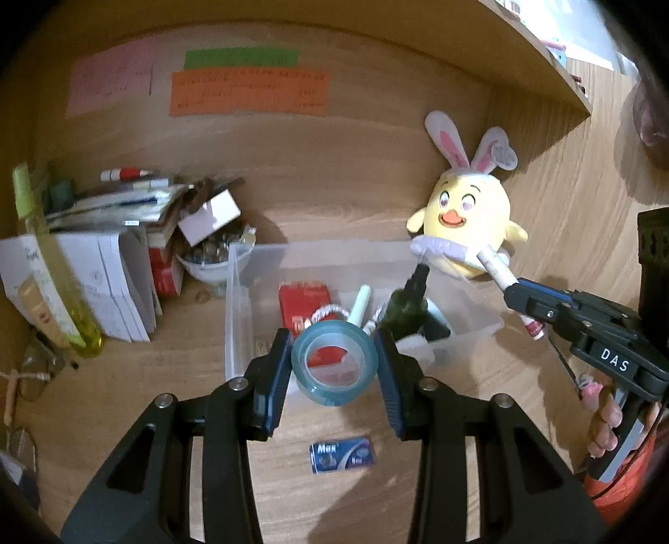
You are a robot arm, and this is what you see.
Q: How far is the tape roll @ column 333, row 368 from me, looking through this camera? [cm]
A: 17.6
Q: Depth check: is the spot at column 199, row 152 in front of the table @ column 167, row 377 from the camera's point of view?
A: nope
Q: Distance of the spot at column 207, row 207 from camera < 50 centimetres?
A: yep
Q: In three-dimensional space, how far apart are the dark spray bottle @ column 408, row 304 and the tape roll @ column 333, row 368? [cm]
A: 11.5
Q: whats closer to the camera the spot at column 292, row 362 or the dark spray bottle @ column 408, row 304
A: spot at column 292, row 362
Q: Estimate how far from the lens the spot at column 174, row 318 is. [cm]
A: 26.0
